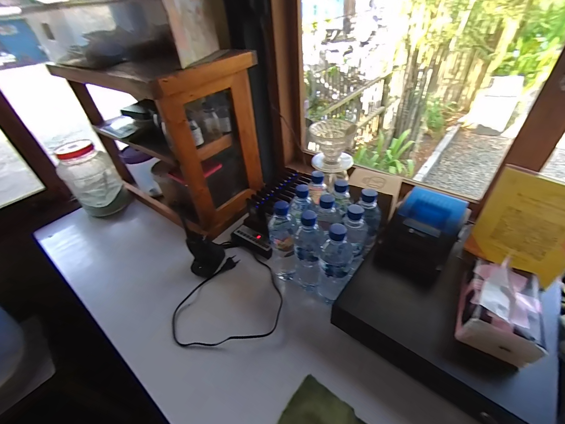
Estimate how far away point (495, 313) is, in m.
0.386
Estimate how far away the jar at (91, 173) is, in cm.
88.9
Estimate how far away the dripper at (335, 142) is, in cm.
66.6
